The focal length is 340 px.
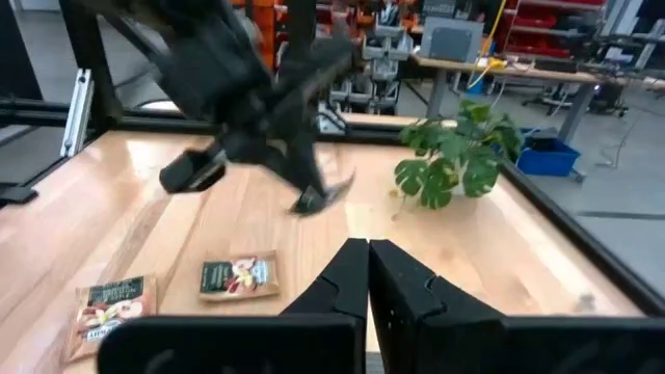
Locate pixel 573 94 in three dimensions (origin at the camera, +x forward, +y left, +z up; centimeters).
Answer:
(356.4, -255.8, 100.8)

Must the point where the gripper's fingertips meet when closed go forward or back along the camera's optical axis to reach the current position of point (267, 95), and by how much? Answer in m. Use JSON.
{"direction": "forward", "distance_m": 0.138}

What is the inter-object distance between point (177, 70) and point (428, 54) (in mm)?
2168

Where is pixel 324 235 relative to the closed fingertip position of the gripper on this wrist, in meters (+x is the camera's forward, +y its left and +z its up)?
(0.304, 0.023, -0.040)

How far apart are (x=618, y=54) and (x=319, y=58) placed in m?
4.46

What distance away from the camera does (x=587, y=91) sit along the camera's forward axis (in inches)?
99.76

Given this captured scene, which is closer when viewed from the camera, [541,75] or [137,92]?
[541,75]

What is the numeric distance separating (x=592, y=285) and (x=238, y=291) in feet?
1.28

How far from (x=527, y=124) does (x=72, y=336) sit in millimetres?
3699

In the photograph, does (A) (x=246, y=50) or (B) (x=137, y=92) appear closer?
(A) (x=246, y=50)

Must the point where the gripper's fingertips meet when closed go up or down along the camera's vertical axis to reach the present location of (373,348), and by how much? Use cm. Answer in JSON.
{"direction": "down", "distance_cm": 11.9}

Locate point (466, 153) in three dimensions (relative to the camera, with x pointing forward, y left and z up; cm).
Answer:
(46.1, -18.1, 4.8)

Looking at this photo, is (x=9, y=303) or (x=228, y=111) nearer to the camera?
(x=228, y=111)

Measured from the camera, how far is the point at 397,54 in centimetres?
205.6

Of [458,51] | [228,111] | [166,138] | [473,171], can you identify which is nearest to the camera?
[228,111]

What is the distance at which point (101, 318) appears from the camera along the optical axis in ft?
0.94

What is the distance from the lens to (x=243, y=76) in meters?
0.22

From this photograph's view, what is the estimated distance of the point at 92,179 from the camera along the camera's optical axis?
0.47 metres

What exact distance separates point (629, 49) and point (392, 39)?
9.804ft

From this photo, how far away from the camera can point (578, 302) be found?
352 mm

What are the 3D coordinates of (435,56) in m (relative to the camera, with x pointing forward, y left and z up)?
(2.102, -0.637, 0.826)

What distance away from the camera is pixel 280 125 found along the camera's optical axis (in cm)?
24.7

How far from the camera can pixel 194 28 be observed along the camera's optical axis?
0.751ft

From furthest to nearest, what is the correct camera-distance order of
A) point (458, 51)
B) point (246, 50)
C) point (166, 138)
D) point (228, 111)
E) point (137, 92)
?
point (137, 92)
point (458, 51)
point (166, 138)
point (228, 111)
point (246, 50)

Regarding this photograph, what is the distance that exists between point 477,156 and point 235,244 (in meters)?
0.34

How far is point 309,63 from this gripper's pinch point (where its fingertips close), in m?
0.17

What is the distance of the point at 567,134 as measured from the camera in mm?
2708
